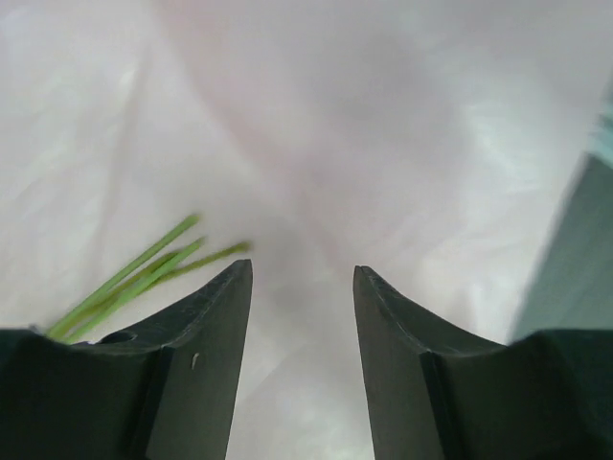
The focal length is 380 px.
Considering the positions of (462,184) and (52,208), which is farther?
(52,208)

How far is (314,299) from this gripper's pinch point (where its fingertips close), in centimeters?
9.4

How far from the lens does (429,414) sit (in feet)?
0.200

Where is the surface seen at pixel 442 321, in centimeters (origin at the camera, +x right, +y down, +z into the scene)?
(3.2, 2.2, 8.9)

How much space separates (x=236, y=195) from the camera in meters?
0.243

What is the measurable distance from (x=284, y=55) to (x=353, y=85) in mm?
48

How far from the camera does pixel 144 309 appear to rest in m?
0.253

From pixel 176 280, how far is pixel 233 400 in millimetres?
145

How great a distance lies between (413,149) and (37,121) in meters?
0.257

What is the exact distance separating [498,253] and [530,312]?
4.0cm

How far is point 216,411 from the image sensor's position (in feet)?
0.318

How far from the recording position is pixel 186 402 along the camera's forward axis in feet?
0.239

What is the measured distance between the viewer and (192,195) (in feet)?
0.810

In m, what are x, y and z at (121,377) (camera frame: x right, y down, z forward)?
(-0.024, 0.019, 0.048)

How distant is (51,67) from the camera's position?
0.844 feet

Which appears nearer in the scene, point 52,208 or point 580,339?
point 580,339

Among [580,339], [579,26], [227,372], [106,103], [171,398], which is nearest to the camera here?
[580,339]

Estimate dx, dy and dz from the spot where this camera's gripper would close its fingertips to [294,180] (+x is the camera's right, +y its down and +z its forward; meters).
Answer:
(-0.006, -0.049, 0.089)

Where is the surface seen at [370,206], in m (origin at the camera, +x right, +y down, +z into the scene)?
(0.039, -0.014, 0.233)

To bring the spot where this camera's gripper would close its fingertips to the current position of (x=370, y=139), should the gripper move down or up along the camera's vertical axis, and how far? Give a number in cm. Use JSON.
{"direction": "up", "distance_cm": 7.4}

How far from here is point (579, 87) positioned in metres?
0.218

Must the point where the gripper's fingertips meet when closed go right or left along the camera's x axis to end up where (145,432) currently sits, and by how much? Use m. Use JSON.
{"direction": "left", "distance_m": 0.024}

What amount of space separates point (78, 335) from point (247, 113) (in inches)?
7.58

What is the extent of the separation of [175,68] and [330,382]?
0.750 ft

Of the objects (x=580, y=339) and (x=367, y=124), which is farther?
(x=367, y=124)

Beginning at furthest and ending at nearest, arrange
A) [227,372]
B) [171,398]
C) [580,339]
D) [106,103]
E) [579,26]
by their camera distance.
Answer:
[106,103]
[579,26]
[227,372]
[171,398]
[580,339]

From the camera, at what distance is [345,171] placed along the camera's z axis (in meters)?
0.235
